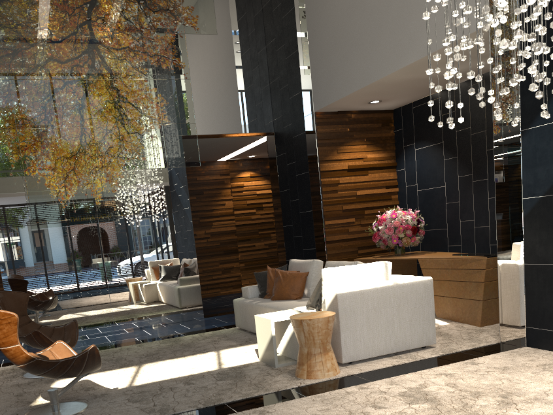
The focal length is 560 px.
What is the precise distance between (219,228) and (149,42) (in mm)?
4935

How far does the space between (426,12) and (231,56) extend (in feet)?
19.5

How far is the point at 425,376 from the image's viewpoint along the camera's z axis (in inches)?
170

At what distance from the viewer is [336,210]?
27.2 ft

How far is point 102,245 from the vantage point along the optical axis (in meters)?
8.23

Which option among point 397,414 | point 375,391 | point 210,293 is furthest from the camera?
point 210,293

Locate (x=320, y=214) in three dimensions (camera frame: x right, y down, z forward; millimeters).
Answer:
(631, 114, 8256)

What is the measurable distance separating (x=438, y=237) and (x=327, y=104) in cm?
234

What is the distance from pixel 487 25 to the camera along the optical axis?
3.35m

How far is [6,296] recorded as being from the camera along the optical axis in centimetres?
590

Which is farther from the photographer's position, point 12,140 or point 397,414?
point 12,140

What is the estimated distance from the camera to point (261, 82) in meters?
9.47

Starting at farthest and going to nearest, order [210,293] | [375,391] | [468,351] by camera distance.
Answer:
[210,293]
[468,351]
[375,391]

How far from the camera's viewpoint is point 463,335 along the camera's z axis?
5650mm

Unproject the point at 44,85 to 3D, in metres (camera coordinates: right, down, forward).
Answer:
(-2.84, -1.45, 7.26)

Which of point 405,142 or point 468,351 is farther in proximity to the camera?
point 405,142

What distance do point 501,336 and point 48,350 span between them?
161 inches

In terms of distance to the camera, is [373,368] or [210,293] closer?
[373,368]

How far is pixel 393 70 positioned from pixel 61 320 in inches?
215

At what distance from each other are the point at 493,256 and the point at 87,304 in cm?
551

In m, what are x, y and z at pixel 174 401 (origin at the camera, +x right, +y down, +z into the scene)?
(-0.80, 1.51, 4.23)

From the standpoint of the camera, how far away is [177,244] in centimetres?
869

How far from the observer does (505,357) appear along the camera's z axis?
4637 millimetres
